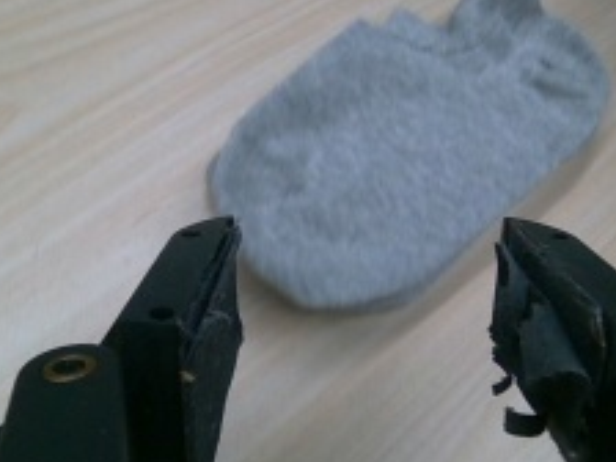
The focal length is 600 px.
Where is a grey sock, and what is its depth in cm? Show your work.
Location: (419, 125)
Endpoints: (323, 48), (485, 227)
Size in pixels = sqrt((485 - 323)^2 + (227 - 48)^2) = 241 px
Real size: about 7.8 cm
Distance = focal length * real size / size in pixels = 600 * 7.8 / 241 = 19.4 cm
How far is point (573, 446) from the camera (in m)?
0.078
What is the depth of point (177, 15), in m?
0.224
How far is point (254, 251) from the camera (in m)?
0.167
